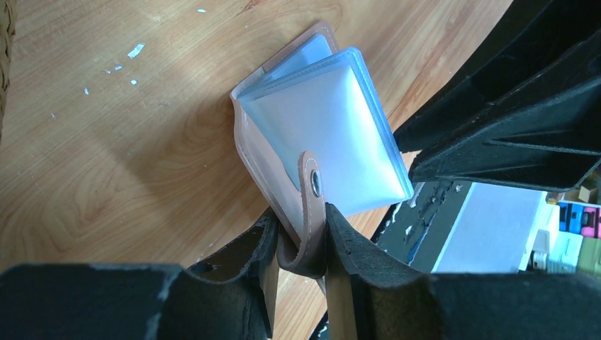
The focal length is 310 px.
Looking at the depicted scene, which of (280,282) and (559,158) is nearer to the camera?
(559,158)

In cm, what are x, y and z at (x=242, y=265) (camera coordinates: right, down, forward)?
(-1.5, 2.3, 7.5)

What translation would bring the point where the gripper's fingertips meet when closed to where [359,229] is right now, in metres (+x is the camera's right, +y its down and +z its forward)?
(0.046, 0.029, 0.105)

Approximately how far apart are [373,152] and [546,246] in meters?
4.000

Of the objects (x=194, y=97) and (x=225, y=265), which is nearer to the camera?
(x=225, y=265)

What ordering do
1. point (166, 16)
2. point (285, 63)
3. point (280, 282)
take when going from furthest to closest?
point (280, 282) → point (285, 63) → point (166, 16)

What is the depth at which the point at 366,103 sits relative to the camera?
0.141m

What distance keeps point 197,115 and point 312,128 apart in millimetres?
58

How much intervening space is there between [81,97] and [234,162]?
0.074m

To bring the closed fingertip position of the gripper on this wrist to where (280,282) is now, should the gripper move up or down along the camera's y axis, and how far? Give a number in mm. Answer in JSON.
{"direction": "down", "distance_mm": 55}

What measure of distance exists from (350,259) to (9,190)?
0.122 meters

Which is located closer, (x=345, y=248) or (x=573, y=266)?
(x=345, y=248)

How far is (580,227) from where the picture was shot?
314.7 centimetres

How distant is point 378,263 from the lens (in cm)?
7.8

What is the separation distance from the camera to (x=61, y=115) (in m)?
0.116

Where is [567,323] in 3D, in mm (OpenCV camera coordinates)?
(27, 15, 31)

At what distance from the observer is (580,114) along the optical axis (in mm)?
132

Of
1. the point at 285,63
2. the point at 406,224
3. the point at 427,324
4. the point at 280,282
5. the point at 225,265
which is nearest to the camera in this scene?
the point at 427,324

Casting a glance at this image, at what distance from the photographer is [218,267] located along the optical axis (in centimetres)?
7.3

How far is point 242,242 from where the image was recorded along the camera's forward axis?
0.305 feet

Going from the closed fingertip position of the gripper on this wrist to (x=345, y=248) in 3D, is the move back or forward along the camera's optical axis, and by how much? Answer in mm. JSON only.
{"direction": "back", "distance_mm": 60}

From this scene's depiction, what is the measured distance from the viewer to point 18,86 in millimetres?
107

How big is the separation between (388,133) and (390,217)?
155 mm

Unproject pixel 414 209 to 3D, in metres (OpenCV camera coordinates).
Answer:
(0.112, 0.038, 0.316)

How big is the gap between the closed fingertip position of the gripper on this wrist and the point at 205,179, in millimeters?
53

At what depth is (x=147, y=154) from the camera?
0.453 feet

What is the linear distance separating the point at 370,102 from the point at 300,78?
3.4 centimetres
